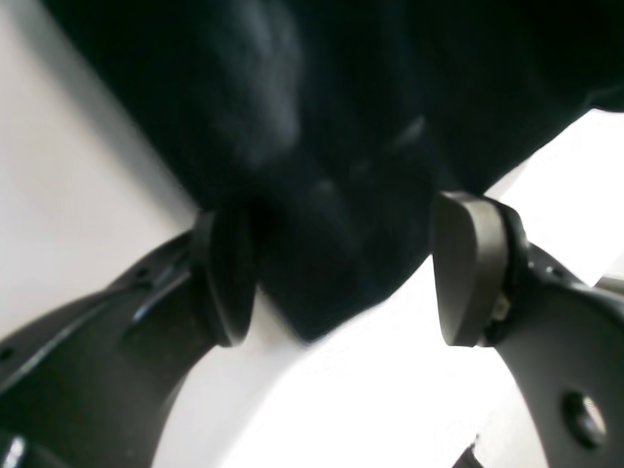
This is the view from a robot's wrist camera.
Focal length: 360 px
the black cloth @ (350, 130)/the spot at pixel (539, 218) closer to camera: the black cloth @ (350, 130)
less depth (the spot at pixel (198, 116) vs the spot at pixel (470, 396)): the spot at pixel (198, 116)
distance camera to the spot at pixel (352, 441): 16.3 cm
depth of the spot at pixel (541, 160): 18.5 cm
